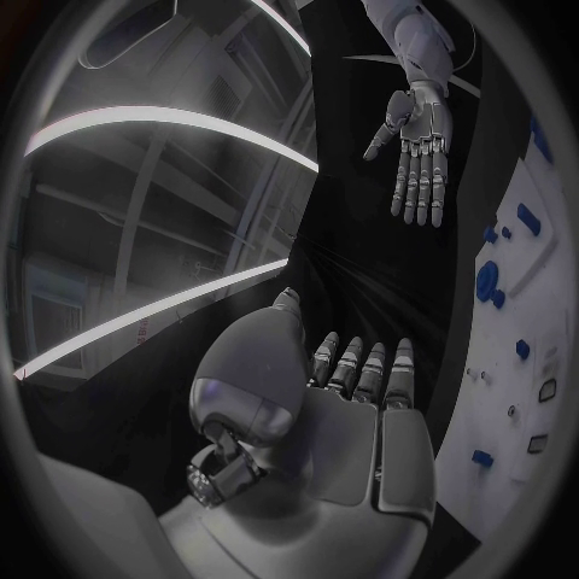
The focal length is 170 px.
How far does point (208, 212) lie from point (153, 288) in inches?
46.08

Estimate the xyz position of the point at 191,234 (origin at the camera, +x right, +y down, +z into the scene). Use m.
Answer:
(-1.404, -0.625, 2.001)

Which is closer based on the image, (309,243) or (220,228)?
(309,243)

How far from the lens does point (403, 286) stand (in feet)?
3.396

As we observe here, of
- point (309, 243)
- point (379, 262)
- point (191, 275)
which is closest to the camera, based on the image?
point (379, 262)

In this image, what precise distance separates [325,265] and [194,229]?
5.987 ft

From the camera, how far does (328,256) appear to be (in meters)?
1.410

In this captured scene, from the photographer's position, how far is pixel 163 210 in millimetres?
1548

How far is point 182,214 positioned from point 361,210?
6.823 feet

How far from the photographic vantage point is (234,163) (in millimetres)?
2049

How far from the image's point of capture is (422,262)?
3.129ft

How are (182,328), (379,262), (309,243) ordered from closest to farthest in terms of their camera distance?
(182,328)
(379,262)
(309,243)

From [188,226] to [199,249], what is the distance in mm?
340

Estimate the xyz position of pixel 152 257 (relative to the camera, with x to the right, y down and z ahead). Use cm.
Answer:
(-181.8, -34.7, 168.4)

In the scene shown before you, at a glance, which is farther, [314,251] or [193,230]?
[193,230]

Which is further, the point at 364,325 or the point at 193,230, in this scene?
the point at 193,230

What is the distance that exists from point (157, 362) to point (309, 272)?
3.827ft

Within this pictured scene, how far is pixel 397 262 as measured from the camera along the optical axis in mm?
1071

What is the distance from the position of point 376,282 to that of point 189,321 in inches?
51.01

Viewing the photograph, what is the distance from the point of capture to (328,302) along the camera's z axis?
3.745 feet

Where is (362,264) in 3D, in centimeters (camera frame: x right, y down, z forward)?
(55.4, -16.5, 123.7)

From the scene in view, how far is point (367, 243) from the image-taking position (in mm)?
1224

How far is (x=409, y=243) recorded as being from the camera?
1.016 metres
